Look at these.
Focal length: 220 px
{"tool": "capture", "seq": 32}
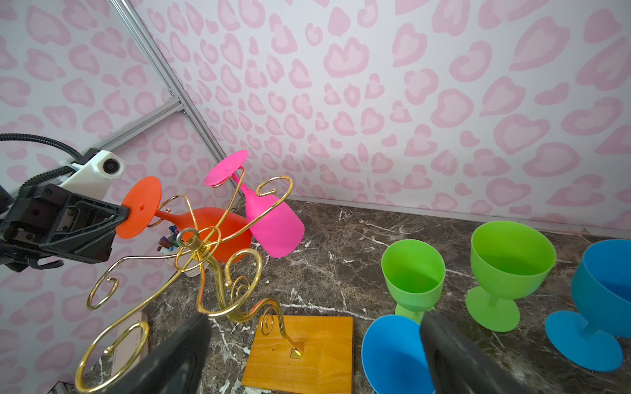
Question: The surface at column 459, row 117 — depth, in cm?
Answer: around 42.8 cm

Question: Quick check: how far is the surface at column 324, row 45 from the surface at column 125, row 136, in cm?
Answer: around 61.1 cm

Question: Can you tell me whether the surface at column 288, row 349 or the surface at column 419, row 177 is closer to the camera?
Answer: the surface at column 288, row 349

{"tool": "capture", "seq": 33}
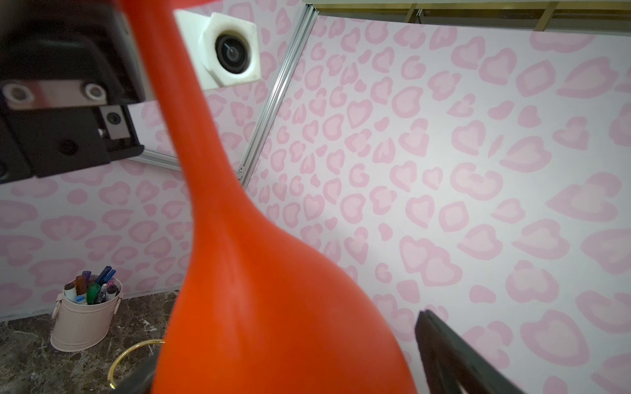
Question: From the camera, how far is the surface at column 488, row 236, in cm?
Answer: around 39.9 cm

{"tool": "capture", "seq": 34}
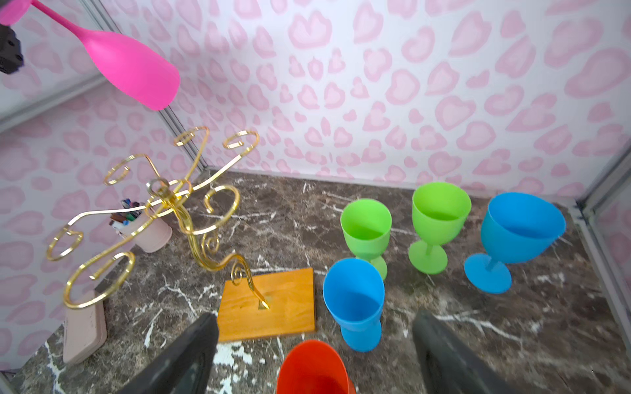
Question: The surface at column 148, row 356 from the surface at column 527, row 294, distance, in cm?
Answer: around 75.4 cm

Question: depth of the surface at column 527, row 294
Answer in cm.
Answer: around 39.1 cm

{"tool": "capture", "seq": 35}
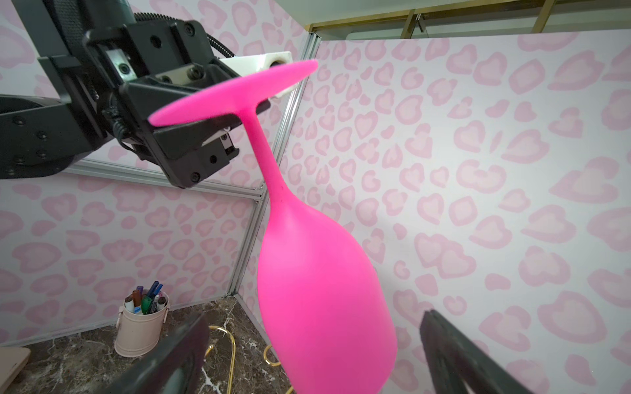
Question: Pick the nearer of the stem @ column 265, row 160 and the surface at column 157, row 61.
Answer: the stem @ column 265, row 160

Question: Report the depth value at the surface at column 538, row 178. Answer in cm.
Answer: around 39.7 cm

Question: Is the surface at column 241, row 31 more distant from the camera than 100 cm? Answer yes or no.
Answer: no

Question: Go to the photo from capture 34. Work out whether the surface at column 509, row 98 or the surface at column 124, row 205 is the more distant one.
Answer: the surface at column 124, row 205

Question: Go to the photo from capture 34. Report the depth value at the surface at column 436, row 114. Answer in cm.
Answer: around 49.2 cm

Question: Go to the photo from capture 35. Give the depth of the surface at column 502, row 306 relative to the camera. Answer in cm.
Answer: around 40.4 cm

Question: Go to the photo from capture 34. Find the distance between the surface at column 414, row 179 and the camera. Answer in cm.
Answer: around 62.8 cm

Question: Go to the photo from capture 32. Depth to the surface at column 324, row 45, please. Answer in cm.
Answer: around 46.3 cm

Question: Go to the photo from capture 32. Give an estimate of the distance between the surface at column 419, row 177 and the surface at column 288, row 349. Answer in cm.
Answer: around 46.8 cm

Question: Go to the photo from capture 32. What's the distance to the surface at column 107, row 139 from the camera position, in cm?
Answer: around 60.6 cm

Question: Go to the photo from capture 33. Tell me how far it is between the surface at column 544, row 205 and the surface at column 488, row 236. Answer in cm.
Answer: around 9.0 cm

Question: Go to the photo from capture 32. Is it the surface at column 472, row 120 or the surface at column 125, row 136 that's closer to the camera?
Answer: the surface at column 472, row 120

